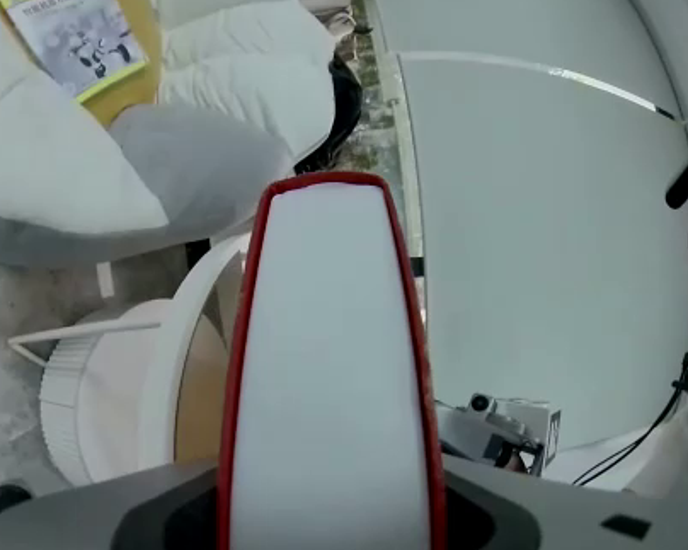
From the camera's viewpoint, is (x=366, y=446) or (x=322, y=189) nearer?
(x=366, y=446)

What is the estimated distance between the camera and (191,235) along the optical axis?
35.1cm

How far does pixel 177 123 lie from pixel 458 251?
878mm

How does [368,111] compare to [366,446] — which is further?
[368,111]

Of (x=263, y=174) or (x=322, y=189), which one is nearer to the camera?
(x=322, y=189)

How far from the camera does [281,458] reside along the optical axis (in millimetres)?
65

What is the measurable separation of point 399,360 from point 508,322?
3.348 ft

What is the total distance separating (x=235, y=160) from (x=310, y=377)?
0.409 metres

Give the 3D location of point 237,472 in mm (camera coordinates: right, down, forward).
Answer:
(-33, 60, 61)

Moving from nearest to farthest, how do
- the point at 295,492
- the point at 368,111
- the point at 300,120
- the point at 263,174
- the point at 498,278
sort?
the point at 295,492 → the point at 263,174 → the point at 300,120 → the point at 498,278 → the point at 368,111

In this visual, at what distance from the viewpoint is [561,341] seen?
87.4 centimetres

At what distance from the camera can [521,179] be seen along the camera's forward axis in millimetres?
871

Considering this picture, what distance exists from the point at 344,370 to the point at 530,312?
1.084m

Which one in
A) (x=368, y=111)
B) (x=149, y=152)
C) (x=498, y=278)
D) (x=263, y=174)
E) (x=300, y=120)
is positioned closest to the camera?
(x=149, y=152)

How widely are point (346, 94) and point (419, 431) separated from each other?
698 mm

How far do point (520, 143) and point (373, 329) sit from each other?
1.149 m

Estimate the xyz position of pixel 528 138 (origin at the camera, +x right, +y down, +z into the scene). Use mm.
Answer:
(704, -554, 862)

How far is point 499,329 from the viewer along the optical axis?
0.895 m

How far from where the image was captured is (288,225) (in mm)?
115

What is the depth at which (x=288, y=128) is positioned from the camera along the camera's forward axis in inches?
18.38

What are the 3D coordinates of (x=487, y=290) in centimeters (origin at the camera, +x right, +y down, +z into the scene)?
(53.2, 4.1, 89.6)

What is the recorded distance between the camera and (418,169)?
906mm

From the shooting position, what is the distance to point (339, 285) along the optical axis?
0.332 ft
